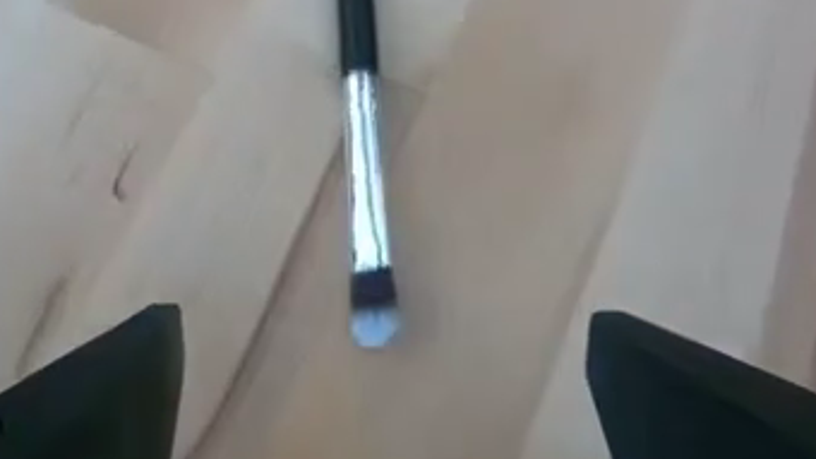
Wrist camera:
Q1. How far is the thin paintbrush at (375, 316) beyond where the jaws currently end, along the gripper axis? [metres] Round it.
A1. ~0.04 m.

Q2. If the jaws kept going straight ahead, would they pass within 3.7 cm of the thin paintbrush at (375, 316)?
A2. Yes.

